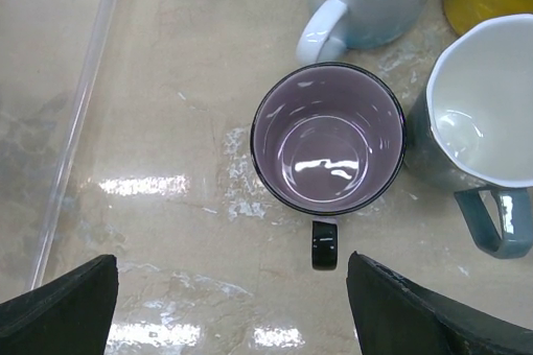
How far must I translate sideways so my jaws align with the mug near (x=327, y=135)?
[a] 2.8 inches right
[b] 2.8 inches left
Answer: [a] 2.8 inches right
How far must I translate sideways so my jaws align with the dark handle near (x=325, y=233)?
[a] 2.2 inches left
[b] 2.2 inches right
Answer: [b] 2.2 inches right
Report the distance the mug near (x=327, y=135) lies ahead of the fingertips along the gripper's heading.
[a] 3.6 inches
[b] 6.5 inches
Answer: [b] 6.5 inches
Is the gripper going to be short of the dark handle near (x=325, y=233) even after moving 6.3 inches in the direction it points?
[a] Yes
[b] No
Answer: [b] No
